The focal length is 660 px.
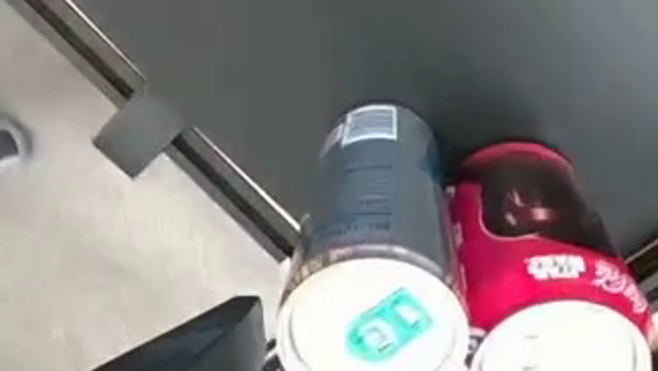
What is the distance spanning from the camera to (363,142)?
0.238 m

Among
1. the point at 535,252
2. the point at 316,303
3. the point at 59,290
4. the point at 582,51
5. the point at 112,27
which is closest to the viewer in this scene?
the point at 316,303

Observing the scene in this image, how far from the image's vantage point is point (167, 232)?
4.185 ft

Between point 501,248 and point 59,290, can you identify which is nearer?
point 501,248

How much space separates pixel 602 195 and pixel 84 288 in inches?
48.67

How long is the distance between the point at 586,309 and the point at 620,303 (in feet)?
0.033

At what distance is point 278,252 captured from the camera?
0.323 meters

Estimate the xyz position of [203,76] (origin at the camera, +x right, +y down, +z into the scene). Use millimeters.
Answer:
(-53, -47, 294)

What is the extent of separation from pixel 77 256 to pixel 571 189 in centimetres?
123.3

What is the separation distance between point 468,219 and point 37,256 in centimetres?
126.6

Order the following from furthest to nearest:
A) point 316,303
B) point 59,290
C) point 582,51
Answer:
1. point 59,290
2. point 582,51
3. point 316,303

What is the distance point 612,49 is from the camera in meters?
0.263

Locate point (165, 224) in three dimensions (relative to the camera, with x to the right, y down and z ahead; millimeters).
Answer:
(-301, 73, 1270)

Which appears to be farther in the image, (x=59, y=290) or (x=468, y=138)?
(x=59, y=290)

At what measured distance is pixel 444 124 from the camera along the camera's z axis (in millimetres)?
286

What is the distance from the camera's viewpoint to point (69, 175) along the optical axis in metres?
1.256

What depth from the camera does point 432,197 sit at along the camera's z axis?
0.682ft

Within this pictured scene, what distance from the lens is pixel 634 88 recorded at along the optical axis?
26.7 centimetres

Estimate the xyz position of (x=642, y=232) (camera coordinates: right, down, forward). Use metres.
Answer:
(0.147, 0.022, 0.291)

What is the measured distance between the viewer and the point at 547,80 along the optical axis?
0.893 ft

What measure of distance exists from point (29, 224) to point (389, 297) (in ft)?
4.211

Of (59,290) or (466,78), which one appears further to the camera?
(59,290)

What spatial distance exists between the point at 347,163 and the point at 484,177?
62 mm
